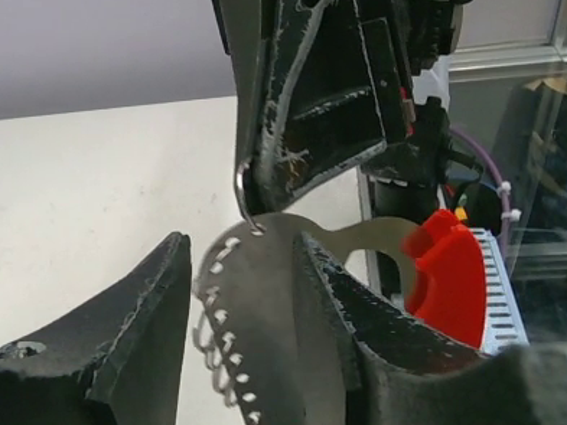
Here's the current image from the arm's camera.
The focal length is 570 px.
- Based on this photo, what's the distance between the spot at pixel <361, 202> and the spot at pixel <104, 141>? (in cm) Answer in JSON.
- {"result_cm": 36.6}
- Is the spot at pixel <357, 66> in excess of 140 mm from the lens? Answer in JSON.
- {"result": true}
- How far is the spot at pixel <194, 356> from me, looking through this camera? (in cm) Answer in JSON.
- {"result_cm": 52.6}
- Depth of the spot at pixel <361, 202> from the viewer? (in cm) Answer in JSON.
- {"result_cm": 63.1}
